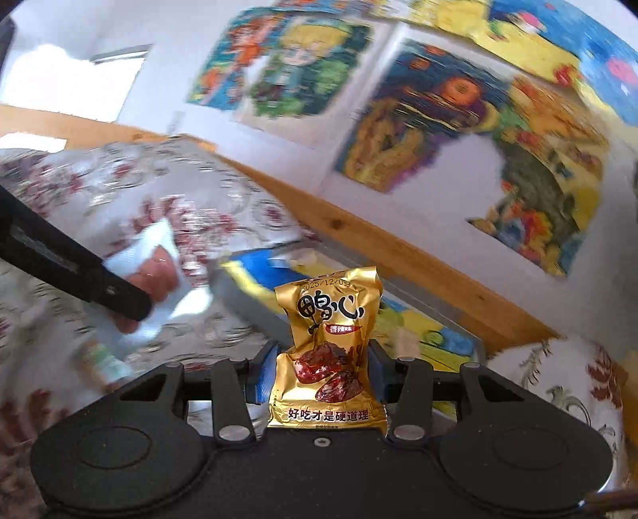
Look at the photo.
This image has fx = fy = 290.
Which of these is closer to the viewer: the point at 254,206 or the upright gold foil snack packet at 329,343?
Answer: the upright gold foil snack packet at 329,343
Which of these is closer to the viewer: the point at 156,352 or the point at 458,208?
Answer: the point at 156,352
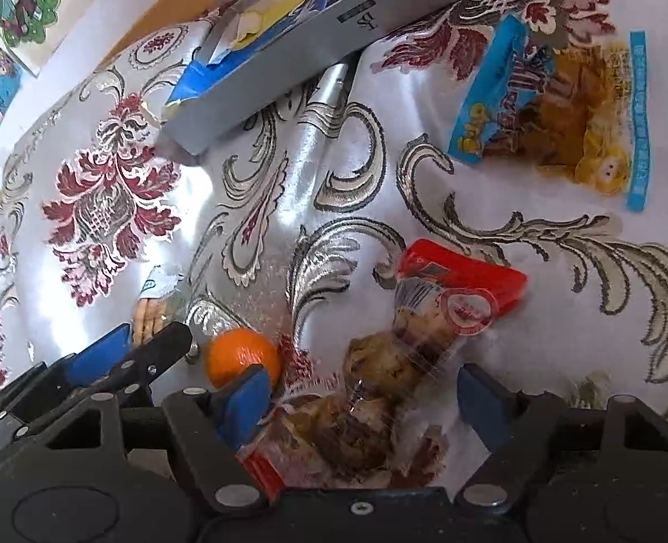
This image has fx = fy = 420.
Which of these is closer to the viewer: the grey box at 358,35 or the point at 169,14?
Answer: the grey box at 358,35
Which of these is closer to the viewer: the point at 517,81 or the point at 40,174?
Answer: the point at 517,81
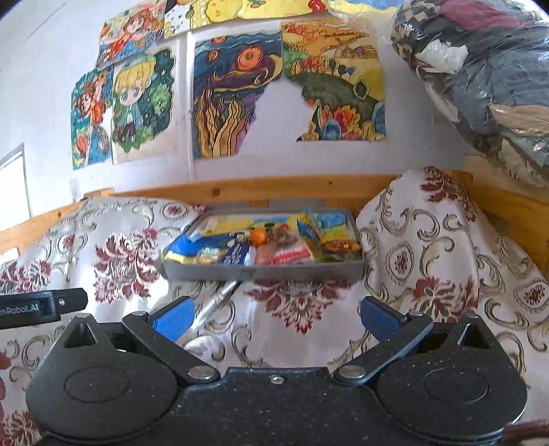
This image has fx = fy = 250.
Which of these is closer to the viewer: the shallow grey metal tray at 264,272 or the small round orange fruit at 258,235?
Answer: the shallow grey metal tray
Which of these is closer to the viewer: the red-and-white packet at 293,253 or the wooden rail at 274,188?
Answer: the red-and-white packet
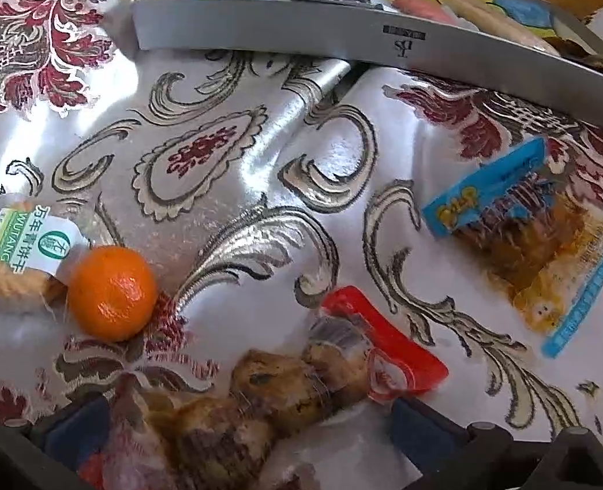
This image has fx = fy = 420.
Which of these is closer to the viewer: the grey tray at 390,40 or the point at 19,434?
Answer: the point at 19,434
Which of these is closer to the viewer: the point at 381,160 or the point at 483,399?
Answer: the point at 483,399
